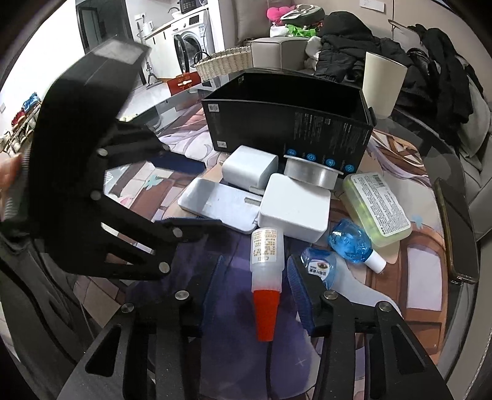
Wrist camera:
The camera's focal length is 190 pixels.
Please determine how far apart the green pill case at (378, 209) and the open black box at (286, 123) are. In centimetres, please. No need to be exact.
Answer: 12 cm
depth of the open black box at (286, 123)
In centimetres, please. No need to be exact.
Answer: 16 cm
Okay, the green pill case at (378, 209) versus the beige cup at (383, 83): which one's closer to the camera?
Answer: the green pill case
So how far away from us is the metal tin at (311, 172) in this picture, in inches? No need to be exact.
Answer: 6 in
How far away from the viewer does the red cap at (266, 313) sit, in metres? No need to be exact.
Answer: 0.11 m
